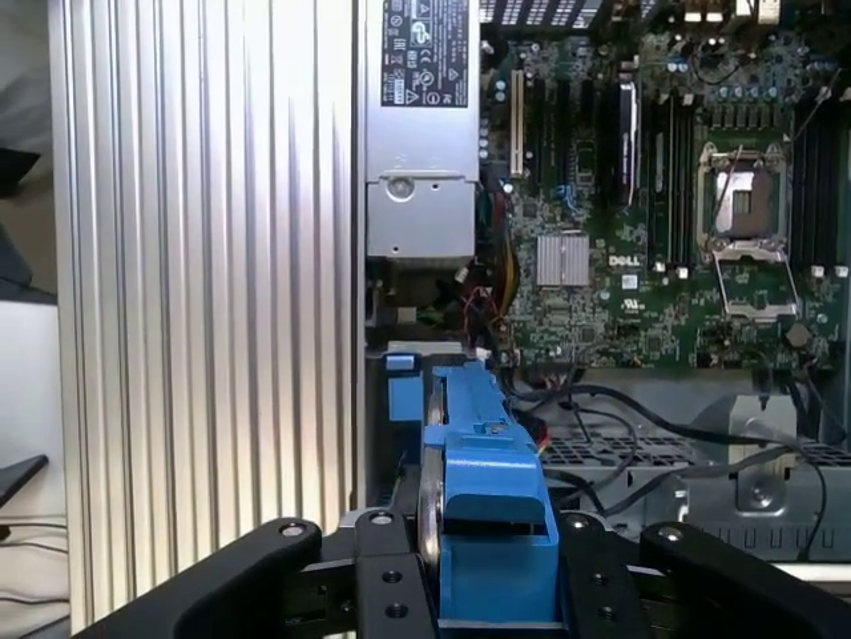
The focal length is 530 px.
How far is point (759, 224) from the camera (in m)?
0.453
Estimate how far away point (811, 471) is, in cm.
37.9
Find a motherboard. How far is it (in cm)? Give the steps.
Position in the image: (669, 172)
Opposite edges: (664, 31), (664, 365)
Size in pixels = 365 - 31 = 334 px
Real size ≈ 28.8 cm
Distance from the camera = focal length × real size / size in pixels = 530 × 28.8 / 334 = 45.7 cm
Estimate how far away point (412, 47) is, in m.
0.305
